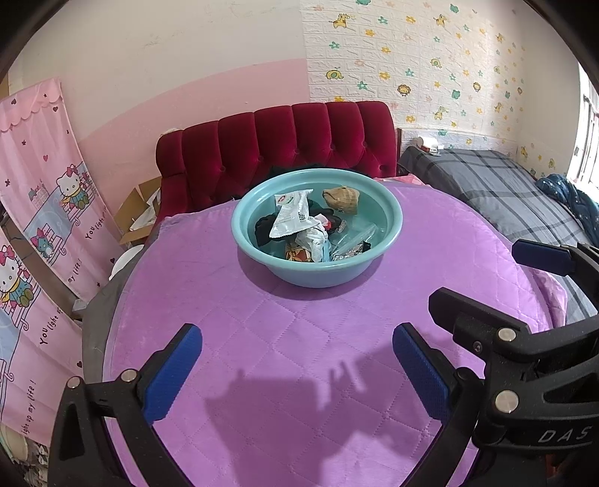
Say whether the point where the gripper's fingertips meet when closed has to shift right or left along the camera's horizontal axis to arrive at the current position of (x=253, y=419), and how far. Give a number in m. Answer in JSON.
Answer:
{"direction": "left", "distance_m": 0.047}

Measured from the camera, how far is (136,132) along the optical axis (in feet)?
2.77

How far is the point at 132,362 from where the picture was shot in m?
0.25

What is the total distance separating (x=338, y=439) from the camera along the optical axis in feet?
0.59

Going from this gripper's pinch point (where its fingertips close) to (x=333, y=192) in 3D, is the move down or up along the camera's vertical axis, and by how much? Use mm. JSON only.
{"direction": "up", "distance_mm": 139}

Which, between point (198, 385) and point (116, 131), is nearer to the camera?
point (198, 385)

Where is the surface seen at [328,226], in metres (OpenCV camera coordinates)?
(0.046, -0.043, 0.320)

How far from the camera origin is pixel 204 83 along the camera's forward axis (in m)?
0.76

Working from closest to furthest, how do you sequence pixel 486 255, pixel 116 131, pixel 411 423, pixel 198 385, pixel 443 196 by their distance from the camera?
pixel 411 423, pixel 198 385, pixel 486 255, pixel 443 196, pixel 116 131

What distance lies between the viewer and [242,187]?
97.7 cm

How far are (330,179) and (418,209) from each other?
186 millimetres

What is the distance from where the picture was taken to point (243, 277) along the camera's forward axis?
1.136 feet

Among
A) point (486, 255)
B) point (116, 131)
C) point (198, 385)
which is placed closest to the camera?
point (198, 385)

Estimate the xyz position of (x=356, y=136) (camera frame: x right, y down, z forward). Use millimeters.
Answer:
(268, -539, 897)

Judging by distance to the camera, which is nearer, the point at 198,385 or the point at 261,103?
the point at 198,385

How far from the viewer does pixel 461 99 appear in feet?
2.81

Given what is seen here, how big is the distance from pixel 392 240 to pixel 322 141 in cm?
80.9

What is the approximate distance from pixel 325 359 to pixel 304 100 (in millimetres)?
1063

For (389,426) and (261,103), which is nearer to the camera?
(389,426)

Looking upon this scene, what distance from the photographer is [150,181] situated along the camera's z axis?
1.01m

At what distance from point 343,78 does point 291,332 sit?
1.09 meters

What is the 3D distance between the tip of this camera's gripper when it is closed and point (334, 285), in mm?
197

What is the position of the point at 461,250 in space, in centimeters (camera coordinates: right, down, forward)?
(29.3, -1.3, 33.2)

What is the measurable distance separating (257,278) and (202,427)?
0.737 feet

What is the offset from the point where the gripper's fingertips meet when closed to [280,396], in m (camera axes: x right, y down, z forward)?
(-0.016, 0.120, 0.092)

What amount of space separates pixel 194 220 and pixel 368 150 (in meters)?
0.85

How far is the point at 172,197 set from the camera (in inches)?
34.84
